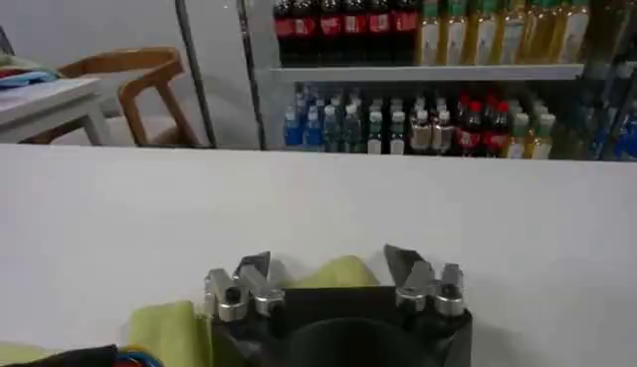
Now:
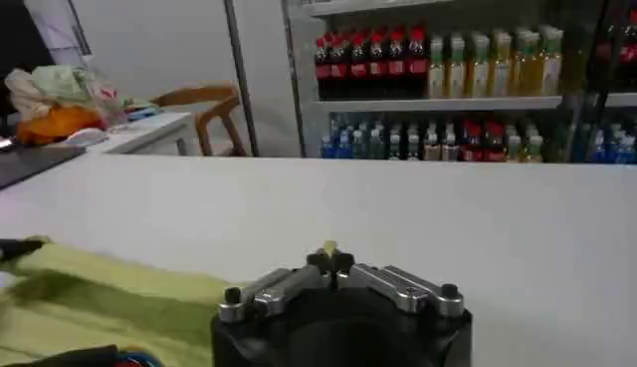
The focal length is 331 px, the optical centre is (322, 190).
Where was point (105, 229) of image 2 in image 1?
out of view
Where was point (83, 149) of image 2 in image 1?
out of view
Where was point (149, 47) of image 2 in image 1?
out of view
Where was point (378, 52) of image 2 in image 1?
[356, 2]
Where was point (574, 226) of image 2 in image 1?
out of view
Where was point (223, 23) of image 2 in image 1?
out of view
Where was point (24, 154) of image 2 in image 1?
out of view
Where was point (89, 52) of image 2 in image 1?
out of view
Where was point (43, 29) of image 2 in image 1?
out of view
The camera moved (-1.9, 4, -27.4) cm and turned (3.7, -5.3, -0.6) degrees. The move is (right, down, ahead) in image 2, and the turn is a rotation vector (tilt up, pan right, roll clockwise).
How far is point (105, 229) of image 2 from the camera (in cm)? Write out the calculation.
In image 1: out of view, so can't triangulate
Depth by eye ≈ 50.3 cm
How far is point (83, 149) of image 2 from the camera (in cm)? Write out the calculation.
In image 1: out of view, so can't triangulate
Depth by eye ≈ 88.2 cm
